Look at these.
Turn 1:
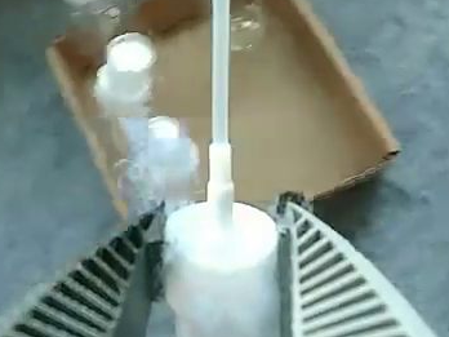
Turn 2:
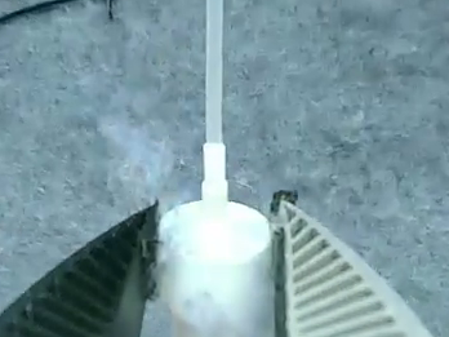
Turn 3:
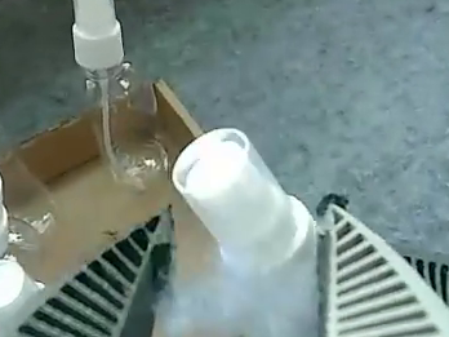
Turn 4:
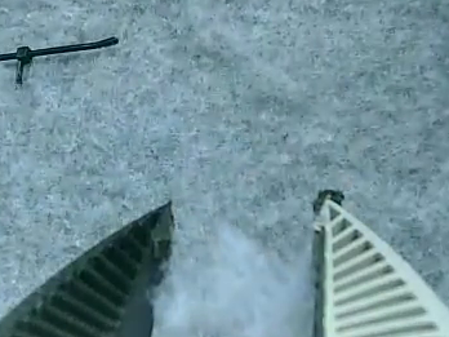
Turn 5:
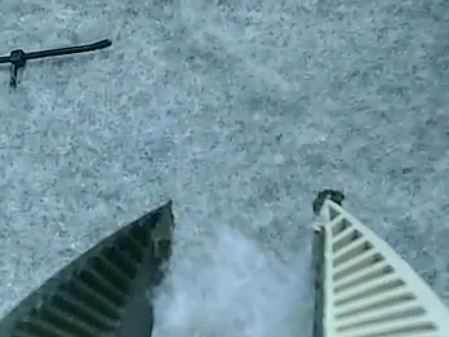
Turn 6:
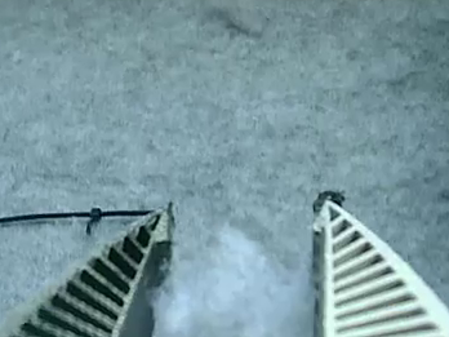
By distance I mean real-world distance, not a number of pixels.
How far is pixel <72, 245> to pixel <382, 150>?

Roughly 0.143 meters

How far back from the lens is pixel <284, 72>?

Roughly 0.295 meters

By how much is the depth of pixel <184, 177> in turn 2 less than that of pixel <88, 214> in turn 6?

0.044 meters

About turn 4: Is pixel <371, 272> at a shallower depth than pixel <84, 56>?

Yes

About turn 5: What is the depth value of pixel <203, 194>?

Roughly 0.189 meters

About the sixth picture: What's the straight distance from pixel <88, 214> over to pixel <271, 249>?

Roughly 0.084 meters

